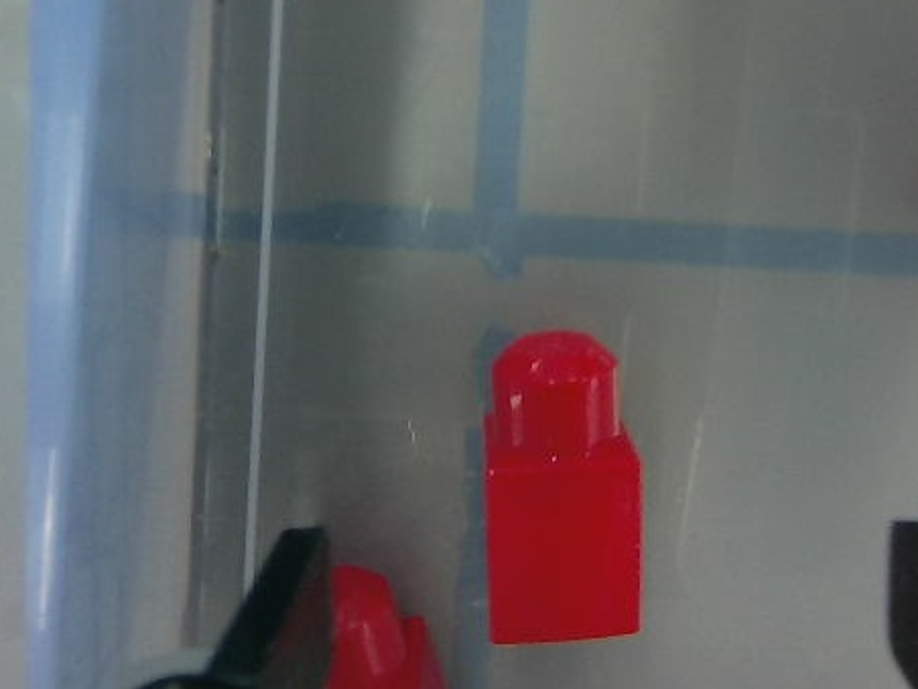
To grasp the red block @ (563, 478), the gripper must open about 3.0 centimetres.
